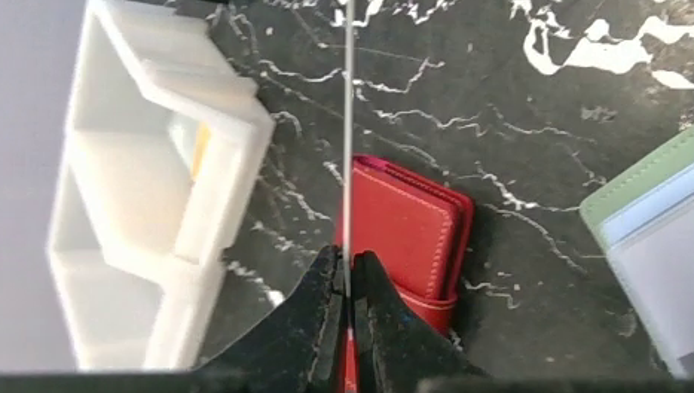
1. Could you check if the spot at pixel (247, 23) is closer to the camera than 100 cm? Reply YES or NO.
YES
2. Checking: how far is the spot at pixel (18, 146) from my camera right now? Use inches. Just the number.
24.4
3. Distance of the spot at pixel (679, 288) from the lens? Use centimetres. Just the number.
19.1
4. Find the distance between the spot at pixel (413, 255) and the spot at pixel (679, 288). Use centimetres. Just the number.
10.8
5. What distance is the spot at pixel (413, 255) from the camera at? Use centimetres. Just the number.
27.2
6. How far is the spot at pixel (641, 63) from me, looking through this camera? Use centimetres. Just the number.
20.8
